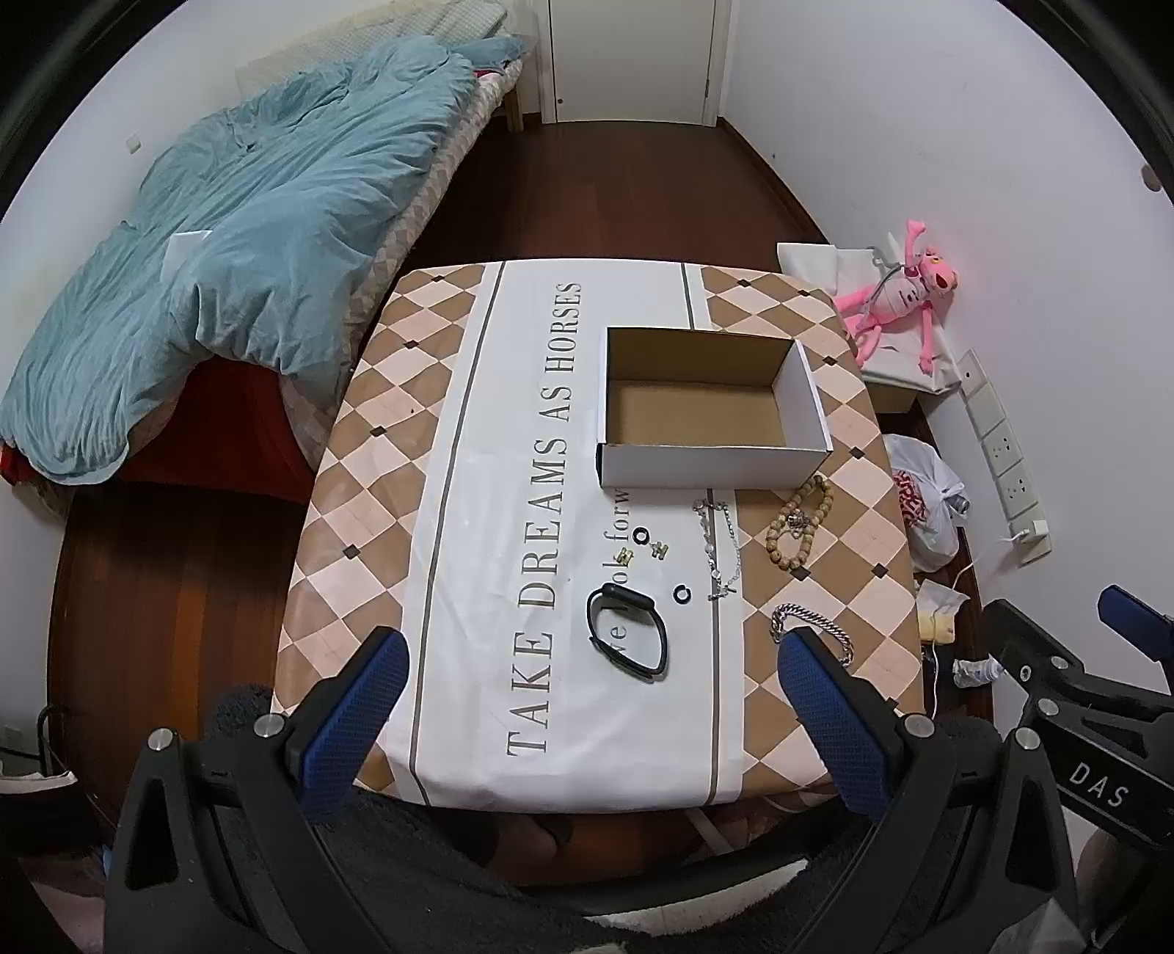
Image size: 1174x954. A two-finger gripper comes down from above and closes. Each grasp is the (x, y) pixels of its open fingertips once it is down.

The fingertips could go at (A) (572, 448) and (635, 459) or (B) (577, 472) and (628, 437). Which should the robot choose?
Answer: B

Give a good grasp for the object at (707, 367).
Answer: [[631, 493], [663, 443]]

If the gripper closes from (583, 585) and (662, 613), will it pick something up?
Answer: Yes

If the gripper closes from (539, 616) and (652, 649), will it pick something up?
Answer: No

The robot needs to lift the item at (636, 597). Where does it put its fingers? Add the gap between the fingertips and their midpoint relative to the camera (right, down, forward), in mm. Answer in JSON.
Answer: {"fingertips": [[614, 622], [627, 581]], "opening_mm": 33, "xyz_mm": [24, 76, 328]}

